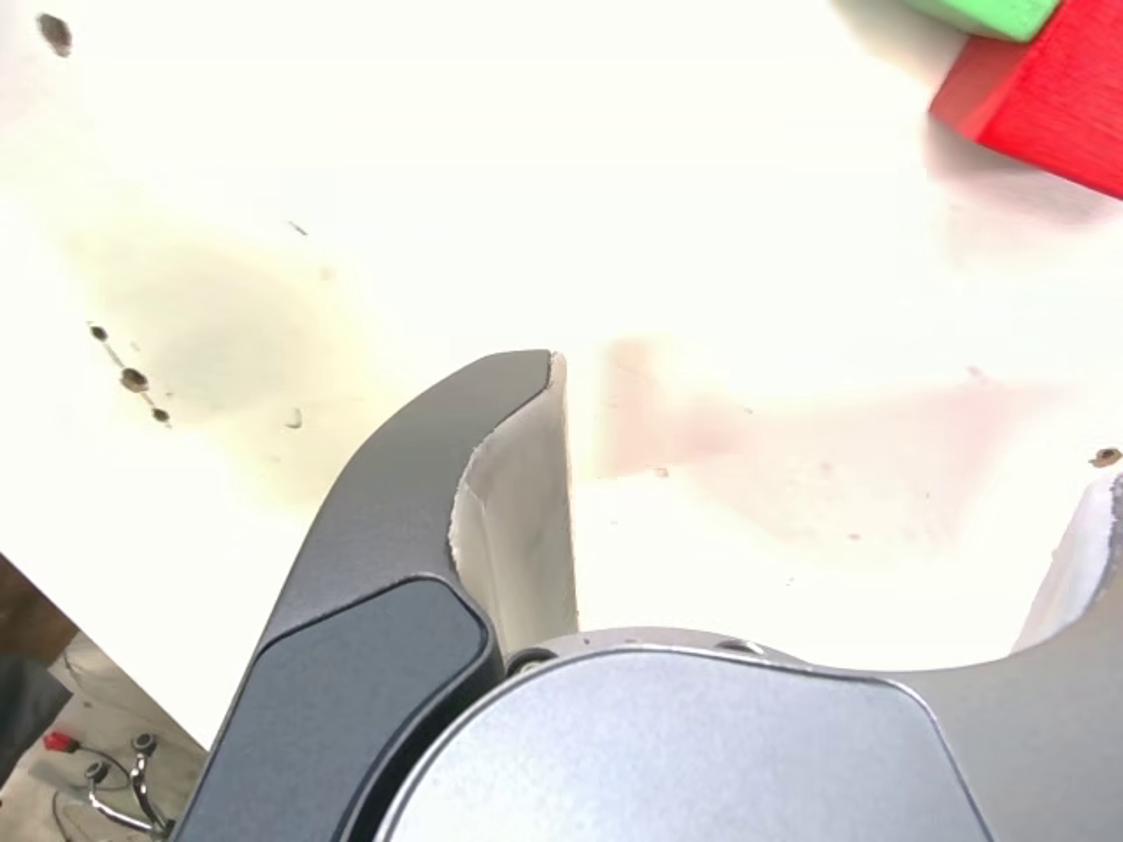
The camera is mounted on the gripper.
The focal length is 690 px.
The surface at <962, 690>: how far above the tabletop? roughly 152 mm
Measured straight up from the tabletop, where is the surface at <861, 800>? roughly 163 mm
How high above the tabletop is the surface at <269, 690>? roughly 159 mm
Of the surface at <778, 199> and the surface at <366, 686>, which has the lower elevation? the surface at <778, 199>
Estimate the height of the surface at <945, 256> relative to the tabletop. roughly 0 mm
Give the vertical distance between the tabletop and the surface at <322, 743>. roughly 163 mm
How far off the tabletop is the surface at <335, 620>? roughly 150 mm
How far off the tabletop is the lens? roughly 194 mm
